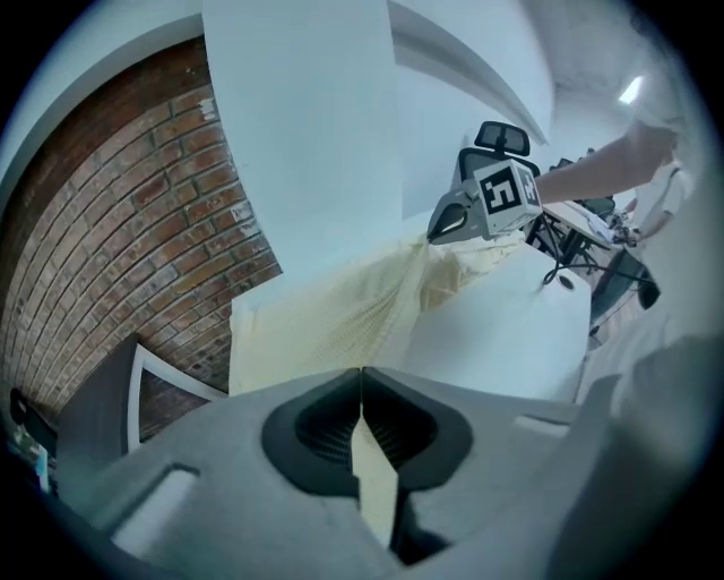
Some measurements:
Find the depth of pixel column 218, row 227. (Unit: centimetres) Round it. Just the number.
40
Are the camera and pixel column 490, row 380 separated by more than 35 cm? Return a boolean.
False
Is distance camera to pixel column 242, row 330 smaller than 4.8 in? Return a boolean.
False
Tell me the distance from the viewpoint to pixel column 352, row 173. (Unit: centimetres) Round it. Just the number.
37
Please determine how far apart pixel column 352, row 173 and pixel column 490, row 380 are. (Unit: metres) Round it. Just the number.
0.49
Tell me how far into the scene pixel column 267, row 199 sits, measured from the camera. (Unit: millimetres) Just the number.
303
